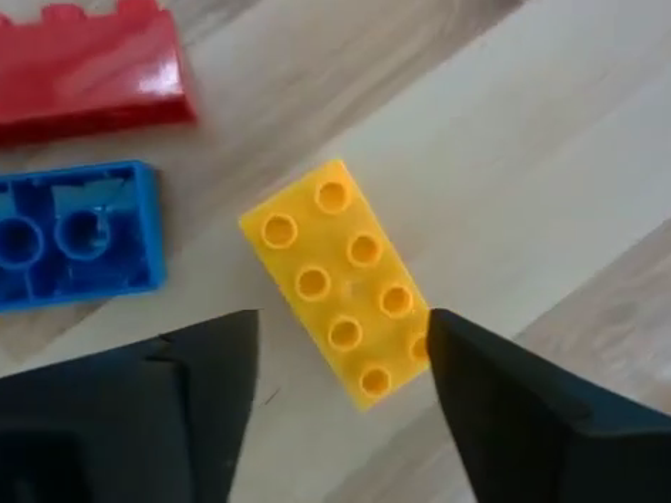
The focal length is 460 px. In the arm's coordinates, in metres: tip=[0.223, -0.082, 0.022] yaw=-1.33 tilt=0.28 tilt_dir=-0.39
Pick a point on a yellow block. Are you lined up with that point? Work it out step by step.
Yellow block: pixel (341, 282)
Going straight down, the gripper lands at: (326, 310)
Offset right in the image ~ 0.004 m
Offset up in the image ~ 0.008 m
Image right, in the arm's axes = (cos(yaw), sin(yaw)) = (cos(-1.33), sin(-1.33)) = (0.238, -0.971)
Image up, in the arm's axes = (-sin(yaw), cos(yaw)) = (0.971, 0.238)
Move = offset right * image right + offset up * image up = 0.004 * (0.238, -0.971) + 0.008 * (0.971, 0.238) = (0.009, -0.002) m
Target = tip + move = (0.223, -0.082) + (0.009, -0.002) = (0.232, -0.084) m
Length of the move = sqrt(0.009**2 + (-0.002)**2) = 0.009 m
Lined up (within 0.02 m)? 0.009 < 0.02, so yes
